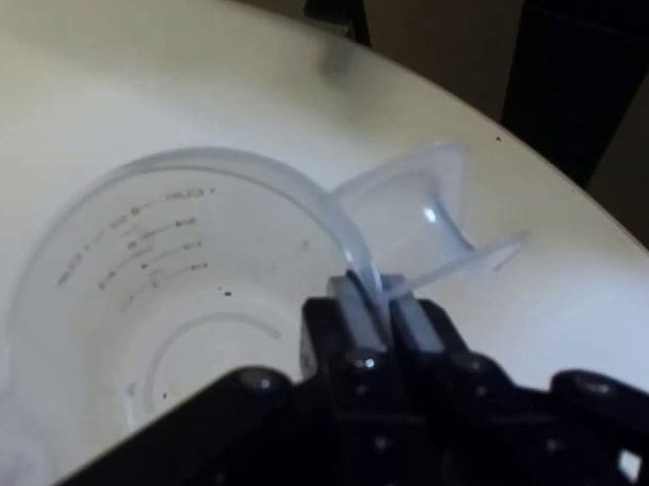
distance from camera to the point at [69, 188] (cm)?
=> around 39.5 centimetres
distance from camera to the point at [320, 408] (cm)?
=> around 12.5 centimetres
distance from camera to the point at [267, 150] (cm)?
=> around 37.8 centimetres
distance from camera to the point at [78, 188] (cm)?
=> around 39.4 centimetres
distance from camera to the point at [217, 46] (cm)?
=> around 40.0 centimetres
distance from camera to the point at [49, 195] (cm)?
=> around 39.5 centimetres
